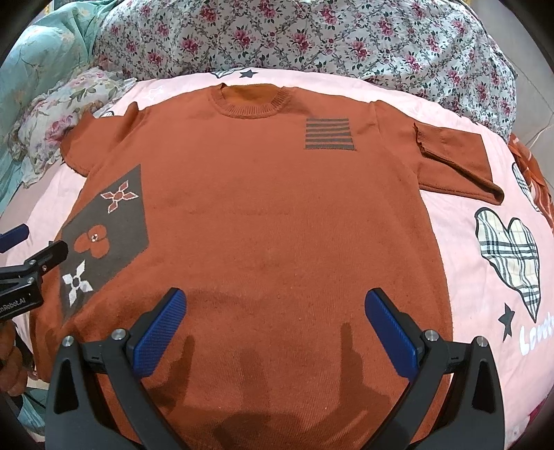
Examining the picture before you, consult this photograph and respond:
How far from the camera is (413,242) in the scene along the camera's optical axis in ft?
0.662

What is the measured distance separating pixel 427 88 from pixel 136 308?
2.540 ft

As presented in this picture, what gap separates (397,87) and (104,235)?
70.3cm

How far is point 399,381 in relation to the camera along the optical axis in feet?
0.434

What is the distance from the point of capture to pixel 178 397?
0.409ft

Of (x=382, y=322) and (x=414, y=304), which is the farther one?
(x=414, y=304)

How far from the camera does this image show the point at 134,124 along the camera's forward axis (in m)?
0.309

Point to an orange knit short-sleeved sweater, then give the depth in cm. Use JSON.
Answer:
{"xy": [263, 208], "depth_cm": 23.6}

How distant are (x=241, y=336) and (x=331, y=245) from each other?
0.120 meters

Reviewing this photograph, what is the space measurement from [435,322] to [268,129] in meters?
0.342

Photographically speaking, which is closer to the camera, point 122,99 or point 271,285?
point 271,285

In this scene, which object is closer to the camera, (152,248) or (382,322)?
(382,322)

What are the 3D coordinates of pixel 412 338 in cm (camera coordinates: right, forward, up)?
(5.3, 6.3, -4.1)

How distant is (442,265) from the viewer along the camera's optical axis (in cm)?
18.4

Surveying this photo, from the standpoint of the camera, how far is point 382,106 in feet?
1.118

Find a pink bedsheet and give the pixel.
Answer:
[461, 249]

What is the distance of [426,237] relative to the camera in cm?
20.3

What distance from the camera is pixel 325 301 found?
0.177m

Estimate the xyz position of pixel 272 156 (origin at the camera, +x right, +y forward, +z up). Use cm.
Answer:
(-0.4, 28.3, 10.3)
